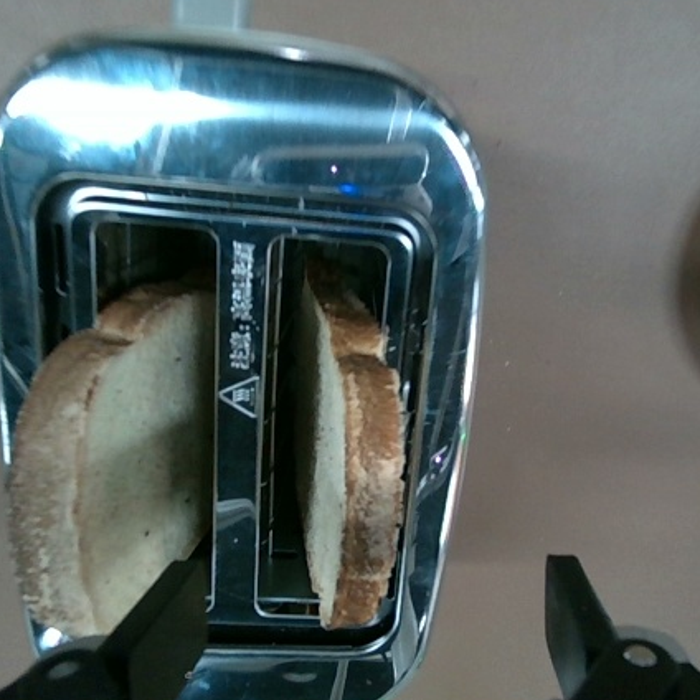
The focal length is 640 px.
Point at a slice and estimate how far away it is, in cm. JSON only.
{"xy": [352, 423], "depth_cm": 17.4}
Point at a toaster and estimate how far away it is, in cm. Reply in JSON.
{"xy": [227, 156], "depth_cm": 18.4}
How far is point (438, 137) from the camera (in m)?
0.187
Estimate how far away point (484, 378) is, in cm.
40.8
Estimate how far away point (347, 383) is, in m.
0.178
